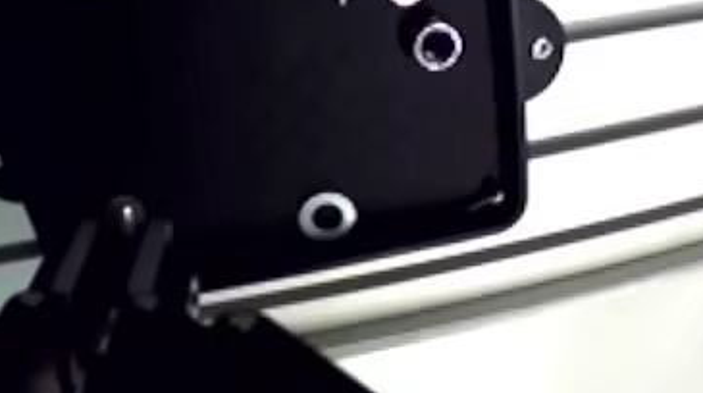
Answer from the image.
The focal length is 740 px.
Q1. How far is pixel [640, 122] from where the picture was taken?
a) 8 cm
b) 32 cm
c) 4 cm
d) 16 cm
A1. b) 32 cm

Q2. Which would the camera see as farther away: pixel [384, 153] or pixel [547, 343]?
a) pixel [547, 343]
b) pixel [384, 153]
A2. a) pixel [547, 343]

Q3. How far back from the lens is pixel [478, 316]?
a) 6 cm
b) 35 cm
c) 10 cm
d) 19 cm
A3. b) 35 cm

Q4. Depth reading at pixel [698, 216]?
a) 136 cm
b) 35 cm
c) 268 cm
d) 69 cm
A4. b) 35 cm

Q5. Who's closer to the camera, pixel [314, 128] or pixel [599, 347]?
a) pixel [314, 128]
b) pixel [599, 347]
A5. a) pixel [314, 128]

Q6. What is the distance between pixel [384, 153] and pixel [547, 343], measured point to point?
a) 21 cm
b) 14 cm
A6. b) 14 cm

